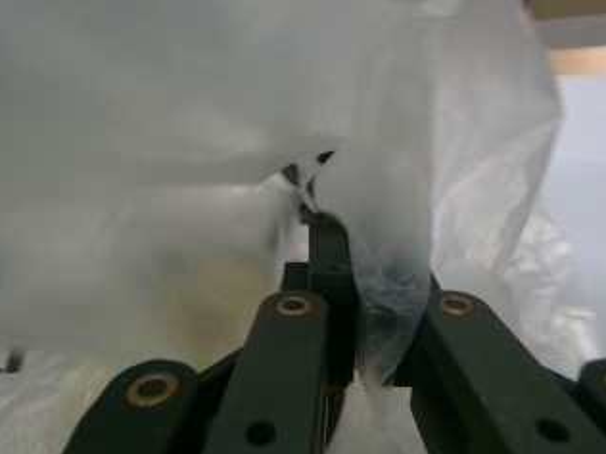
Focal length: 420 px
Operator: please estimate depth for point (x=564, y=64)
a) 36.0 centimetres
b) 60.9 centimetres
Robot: a
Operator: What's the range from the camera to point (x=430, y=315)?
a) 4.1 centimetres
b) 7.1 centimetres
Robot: b
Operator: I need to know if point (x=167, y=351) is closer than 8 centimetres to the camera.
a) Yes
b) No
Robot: b
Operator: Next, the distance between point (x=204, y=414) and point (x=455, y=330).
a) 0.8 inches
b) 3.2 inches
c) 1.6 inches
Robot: c
